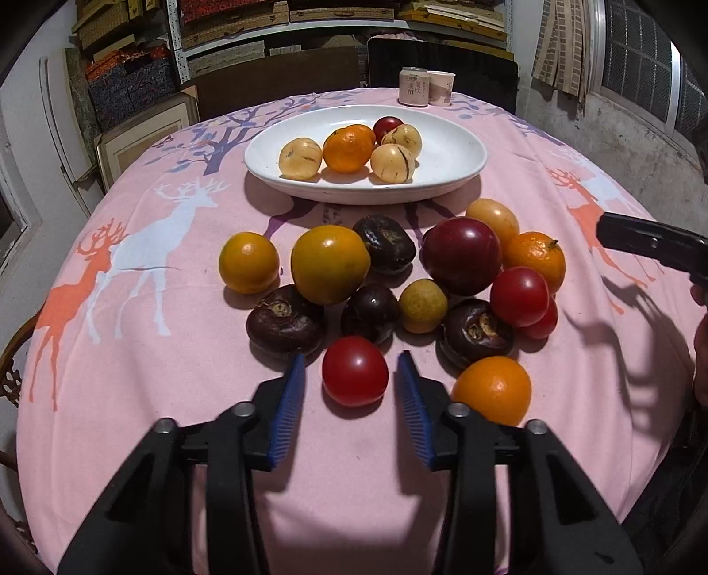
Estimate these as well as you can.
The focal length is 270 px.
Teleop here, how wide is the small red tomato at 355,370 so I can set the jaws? 29 mm
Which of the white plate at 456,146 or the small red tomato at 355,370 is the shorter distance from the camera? The small red tomato
